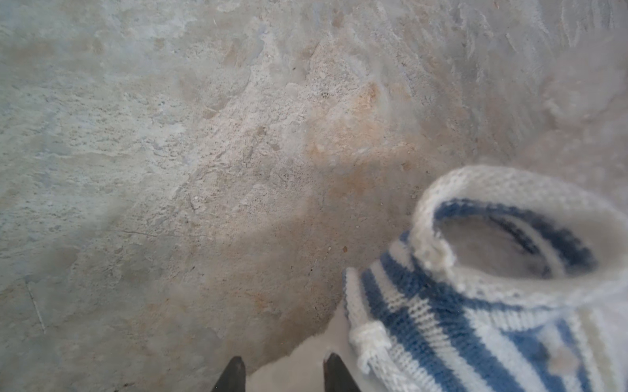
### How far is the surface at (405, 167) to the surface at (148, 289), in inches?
7.8 in.

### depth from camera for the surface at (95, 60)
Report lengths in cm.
14.2 cm.

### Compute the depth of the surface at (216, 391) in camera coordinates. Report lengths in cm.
6.9 cm.

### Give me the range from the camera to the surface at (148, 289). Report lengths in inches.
5.1 in.

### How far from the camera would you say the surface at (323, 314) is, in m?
0.169 m.

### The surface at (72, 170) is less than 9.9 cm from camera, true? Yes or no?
No.

